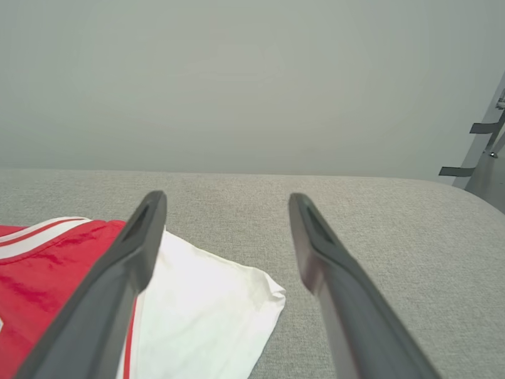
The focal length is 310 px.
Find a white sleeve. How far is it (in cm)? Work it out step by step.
Position in the image: (213, 300)
Endpoints: (141, 311), (257, 359)
Size in the image = √((257 - 141)² + (359 - 311)²) = 126 px
Real size ≈ 8.5 cm
Distance from the camera = focal length × real size / size in the image = 310 × 8.5 / 126 = 20.9 cm
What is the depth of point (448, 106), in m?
0.497
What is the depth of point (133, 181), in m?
0.371
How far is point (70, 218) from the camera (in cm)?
28.4
